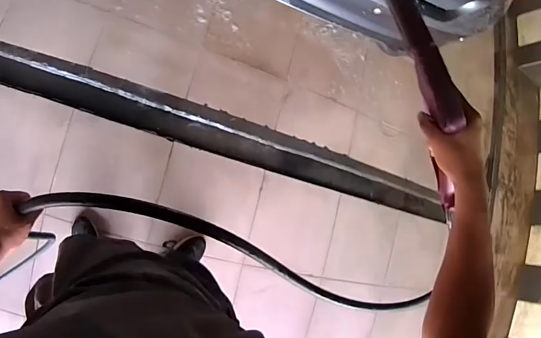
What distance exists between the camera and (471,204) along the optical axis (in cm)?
40.8

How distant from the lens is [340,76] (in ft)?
5.590

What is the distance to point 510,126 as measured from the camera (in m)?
2.282

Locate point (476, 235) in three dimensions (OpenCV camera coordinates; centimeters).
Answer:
(22.9, 7.6, 40.2)

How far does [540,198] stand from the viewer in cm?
242.4

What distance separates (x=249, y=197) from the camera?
1533mm

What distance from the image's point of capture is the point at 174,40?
4.591 feet

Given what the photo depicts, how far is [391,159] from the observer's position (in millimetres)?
1905

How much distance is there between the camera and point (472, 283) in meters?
0.387

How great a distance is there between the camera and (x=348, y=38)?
167.7 cm

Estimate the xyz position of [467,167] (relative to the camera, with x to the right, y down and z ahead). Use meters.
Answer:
(0.222, 0.001, 0.415)

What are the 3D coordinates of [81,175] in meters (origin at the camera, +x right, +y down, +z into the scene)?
(-0.635, 0.029, 1.247)
